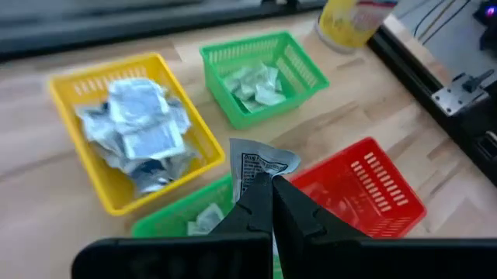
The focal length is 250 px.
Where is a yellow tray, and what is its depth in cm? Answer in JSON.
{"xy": [78, 88], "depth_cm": 26.0}
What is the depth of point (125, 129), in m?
0.236
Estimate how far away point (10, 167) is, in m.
0.248
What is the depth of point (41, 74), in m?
0.301
